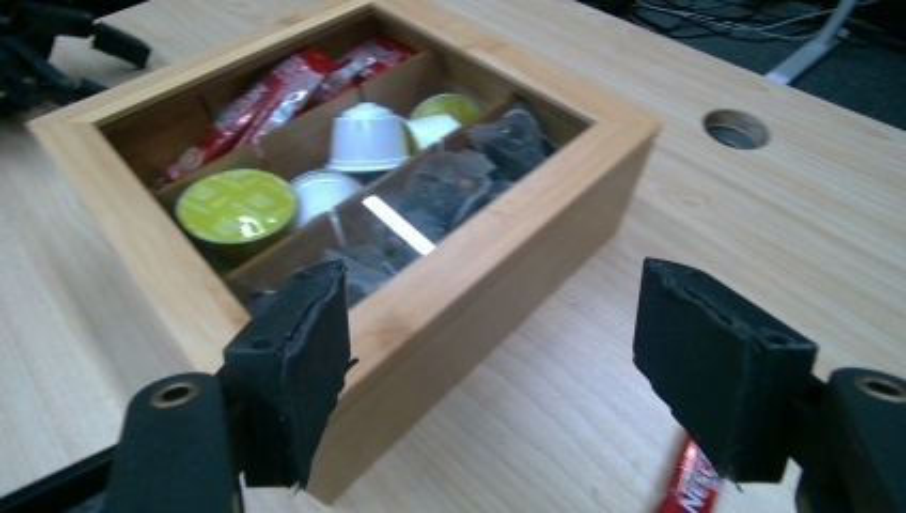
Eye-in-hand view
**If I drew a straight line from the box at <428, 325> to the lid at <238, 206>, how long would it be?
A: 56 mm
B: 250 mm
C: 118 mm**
C

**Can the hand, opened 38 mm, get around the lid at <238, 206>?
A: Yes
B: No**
B

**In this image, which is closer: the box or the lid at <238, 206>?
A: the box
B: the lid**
A

